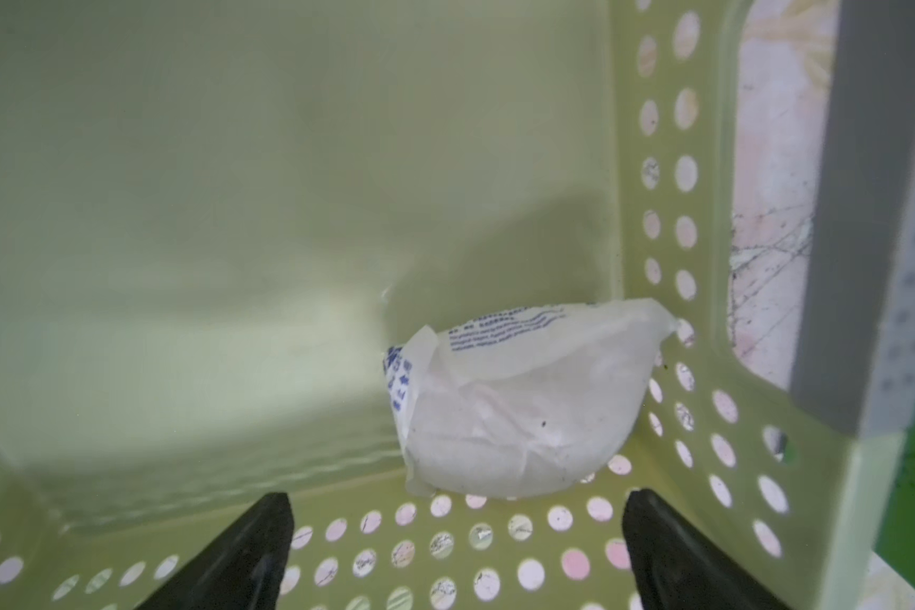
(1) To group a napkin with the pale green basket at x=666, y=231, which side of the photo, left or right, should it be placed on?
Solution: right
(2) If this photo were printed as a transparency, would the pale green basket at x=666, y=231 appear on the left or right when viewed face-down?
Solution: left
